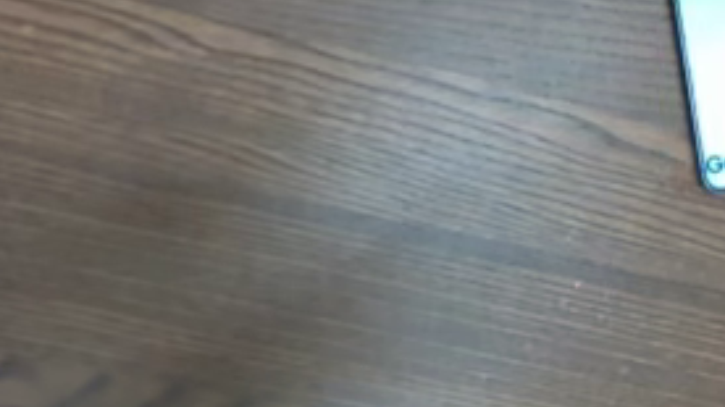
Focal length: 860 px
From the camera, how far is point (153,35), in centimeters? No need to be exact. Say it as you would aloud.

thirty-nine centimetres

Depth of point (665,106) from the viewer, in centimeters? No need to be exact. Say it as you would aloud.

forty centimetres

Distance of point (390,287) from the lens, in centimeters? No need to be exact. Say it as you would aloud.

forty centimetres

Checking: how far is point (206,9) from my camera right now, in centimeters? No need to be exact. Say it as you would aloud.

thirty-nine centimetres

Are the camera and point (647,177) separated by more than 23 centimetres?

yes

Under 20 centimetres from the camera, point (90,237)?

no

